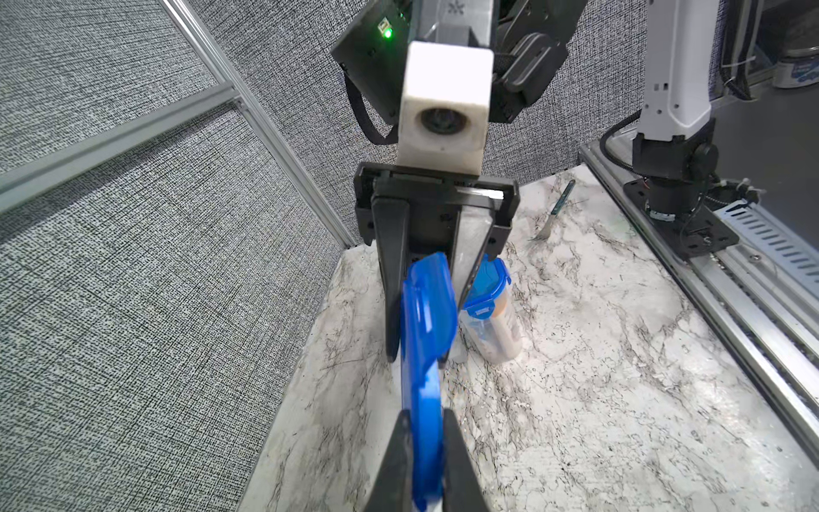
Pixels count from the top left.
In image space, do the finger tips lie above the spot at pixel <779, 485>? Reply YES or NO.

YES.

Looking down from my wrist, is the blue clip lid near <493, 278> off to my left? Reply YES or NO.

NO

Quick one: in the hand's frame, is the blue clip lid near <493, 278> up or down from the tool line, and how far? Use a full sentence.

The up/down offset of the blue clip lid near <493, 278> from the tool axis, in the tool frame, is 0.090 meters down.

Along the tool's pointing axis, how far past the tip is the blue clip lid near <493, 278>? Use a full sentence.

In the pointing direction, the distance still to close between the jaws and the blue clip lid near <493, 278> is 0.244 meters.

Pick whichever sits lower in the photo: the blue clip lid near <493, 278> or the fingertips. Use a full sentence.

The fingertips are lower in the photo.

